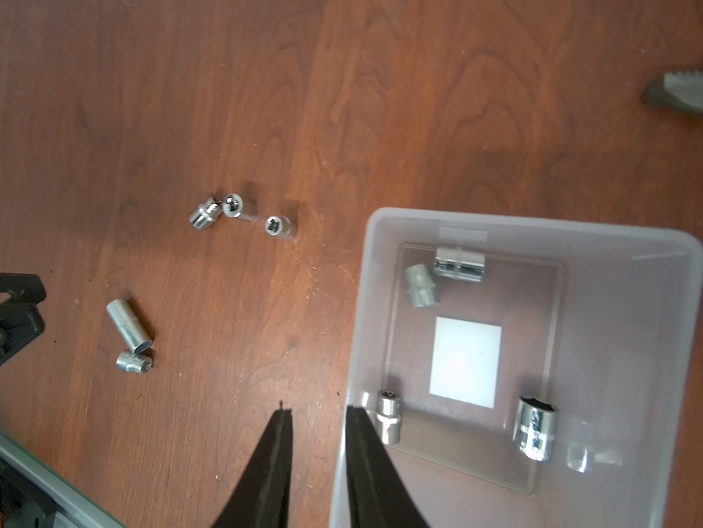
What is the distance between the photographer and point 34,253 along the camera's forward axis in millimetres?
287

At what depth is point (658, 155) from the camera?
0.565 ft

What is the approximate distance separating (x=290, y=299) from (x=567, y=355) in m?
0.170

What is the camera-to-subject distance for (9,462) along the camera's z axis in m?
0.282

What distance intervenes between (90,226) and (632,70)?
42.2cm

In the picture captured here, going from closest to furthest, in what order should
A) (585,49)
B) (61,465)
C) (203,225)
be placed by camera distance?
1. (585,49)
2. (203,225)
3. (61,465)

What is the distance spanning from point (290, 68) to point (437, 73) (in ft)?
0.345

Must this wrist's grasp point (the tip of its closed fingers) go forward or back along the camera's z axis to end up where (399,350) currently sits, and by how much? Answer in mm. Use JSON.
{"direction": "forward", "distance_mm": 102}

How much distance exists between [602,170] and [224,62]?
0.875ft

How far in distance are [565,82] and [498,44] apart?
4.3cm

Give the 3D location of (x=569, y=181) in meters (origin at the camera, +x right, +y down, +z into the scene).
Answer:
(0.121, -0.043, 0.180)

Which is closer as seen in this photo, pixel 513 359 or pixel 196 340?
pixel 513 359

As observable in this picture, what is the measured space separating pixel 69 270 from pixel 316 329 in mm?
271

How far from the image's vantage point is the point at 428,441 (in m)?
0.193

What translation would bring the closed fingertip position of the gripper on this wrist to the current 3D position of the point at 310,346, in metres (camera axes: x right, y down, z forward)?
(-0.021, 0.006, 0.117)

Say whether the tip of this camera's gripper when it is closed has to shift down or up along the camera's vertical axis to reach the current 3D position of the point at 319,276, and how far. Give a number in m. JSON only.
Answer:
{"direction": "up", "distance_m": 0.041}

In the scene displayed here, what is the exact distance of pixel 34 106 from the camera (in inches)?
11.51

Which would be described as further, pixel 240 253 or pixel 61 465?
pixel 61 465

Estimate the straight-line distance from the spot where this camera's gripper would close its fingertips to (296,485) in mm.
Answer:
157

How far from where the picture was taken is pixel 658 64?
0.566 feet

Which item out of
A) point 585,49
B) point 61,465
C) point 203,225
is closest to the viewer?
point 585,49

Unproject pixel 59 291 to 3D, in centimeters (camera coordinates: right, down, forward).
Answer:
(-30.3, 2.7, 27.5)

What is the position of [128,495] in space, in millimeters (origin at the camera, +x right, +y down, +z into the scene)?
(-205, 198, 252)

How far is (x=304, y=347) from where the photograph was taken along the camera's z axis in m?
0.213

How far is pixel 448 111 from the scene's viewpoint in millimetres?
193

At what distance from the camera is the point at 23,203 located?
293mm

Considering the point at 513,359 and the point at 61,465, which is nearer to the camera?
the point at 513,359
